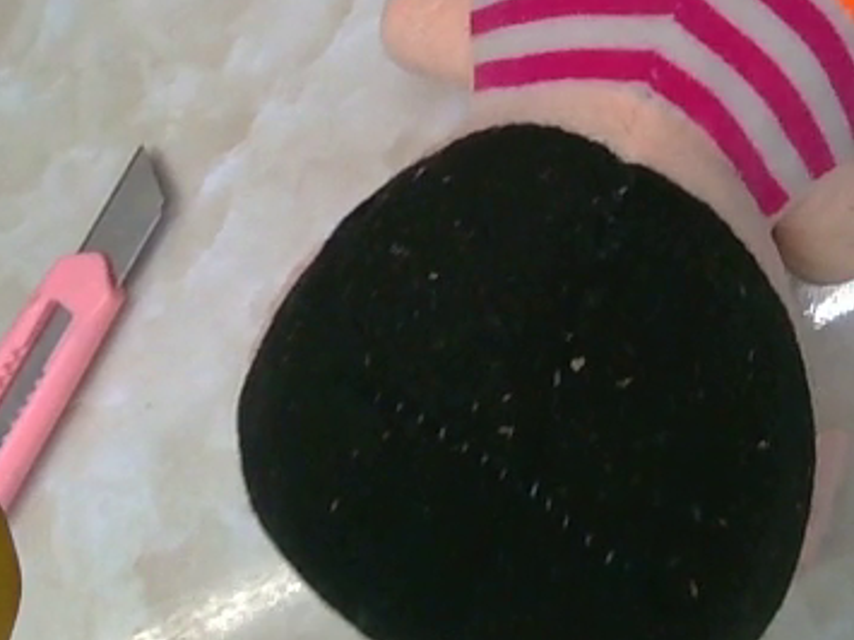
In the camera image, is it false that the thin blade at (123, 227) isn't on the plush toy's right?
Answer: no
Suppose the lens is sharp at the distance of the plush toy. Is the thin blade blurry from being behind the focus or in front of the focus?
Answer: behind the focus
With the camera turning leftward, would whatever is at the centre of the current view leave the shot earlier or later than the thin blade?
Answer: earlier
